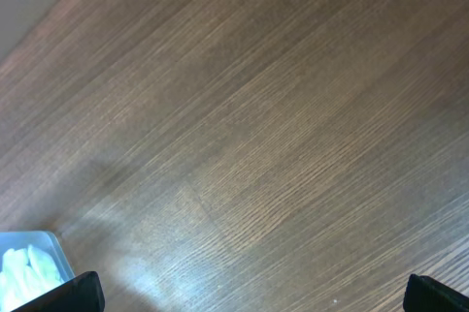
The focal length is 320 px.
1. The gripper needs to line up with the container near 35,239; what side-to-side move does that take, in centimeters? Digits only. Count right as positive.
-25.9
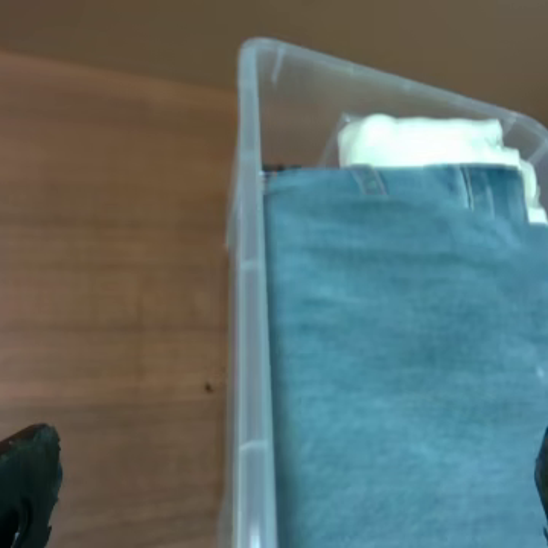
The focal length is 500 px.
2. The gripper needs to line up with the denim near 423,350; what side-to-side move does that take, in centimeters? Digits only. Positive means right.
5.4
